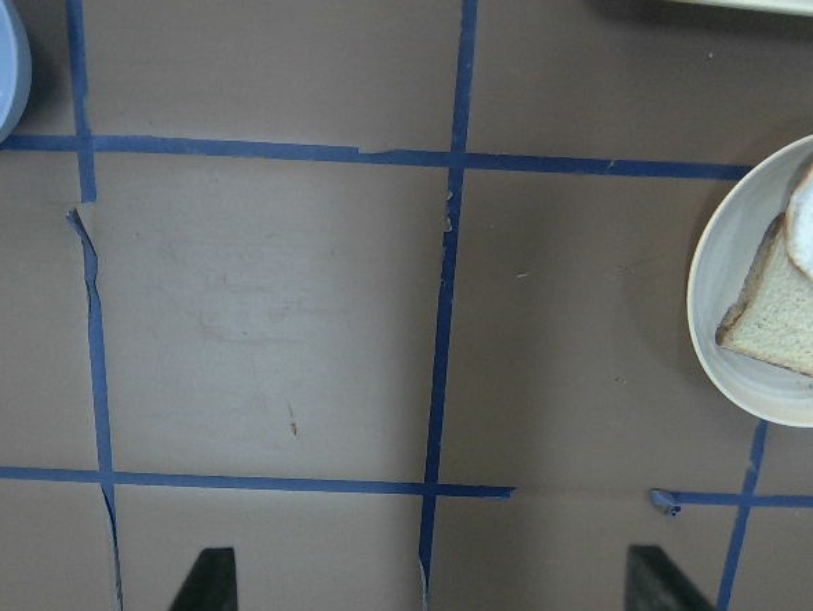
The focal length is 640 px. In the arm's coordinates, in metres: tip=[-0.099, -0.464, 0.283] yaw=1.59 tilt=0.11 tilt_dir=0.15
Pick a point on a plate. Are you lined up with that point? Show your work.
Plate: at (775, 393)
Spot straight below the gripper: (389, 323)
Gap right in the picture ≈ 0.269 m
Gap up in the picture ≈ -0.055 m
Picture right, in the arm's axes = (cos(yaw), sin(yaw)) = (cos(1.59), sin(1.59)) = (-0.019, 1.000)
Picture up, in the arm's axes = (-sin(yaw), cos(yaw)) = (-1.000, -0.019)
Move = gap right · picture right + gap up · picture up = 0.269 · (-0.019, 1.000) + (-0.055) · (-1.000, -0.019) = (0.050, 0.270) m
Goal = tip + move = (-0.099, -0.464) + (0.050, 0.270) = (-0.049, -0.194) m
Length of the move = √(0.050² + 0.270²) = 0.275 m
Lined up (within 0.02 m)? 0.275 ≥ 0.02, so no
